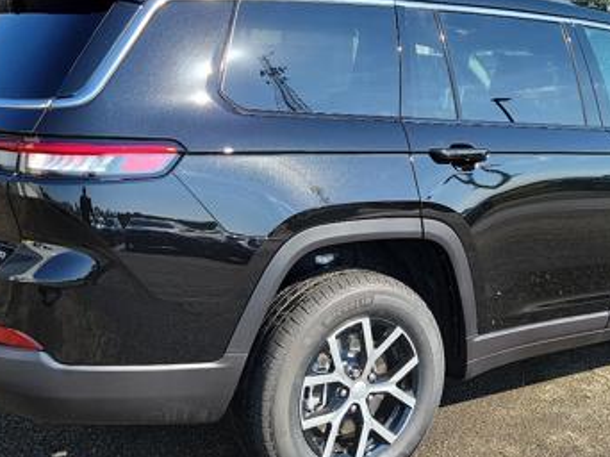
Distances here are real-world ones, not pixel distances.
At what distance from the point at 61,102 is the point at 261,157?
608mm

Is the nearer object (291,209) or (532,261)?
(291,209)

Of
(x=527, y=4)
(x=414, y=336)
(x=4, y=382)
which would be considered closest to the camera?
(x=4, y=382)

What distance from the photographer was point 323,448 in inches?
113

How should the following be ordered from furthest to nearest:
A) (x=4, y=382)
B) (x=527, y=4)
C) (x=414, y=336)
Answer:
(x=527, y=4) → (x=414, y=336) → (x=4, y=382)

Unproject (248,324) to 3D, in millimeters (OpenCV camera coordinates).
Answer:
(-176, 301, 2641)

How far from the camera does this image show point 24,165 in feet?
7.91

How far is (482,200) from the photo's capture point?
3.05 m

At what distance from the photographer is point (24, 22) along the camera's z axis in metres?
2.86

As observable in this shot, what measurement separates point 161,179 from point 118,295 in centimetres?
36

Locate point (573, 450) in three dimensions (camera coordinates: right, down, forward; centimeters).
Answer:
(109, 90, 333)

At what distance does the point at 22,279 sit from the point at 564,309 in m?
2.17

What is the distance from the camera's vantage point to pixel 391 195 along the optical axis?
9.29ft

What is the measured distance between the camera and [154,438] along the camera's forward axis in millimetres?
3379

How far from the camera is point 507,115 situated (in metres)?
3.27

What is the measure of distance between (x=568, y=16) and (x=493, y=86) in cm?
64

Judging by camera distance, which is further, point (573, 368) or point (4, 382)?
point (573, 368)

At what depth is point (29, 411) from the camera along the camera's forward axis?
253 cm

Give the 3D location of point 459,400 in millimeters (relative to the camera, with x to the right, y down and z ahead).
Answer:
(715, 795, 3812)

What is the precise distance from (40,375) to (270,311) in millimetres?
731

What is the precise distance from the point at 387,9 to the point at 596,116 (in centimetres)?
113

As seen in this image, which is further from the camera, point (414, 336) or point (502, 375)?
point (502, 375)

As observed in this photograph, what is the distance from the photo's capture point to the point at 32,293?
242cm
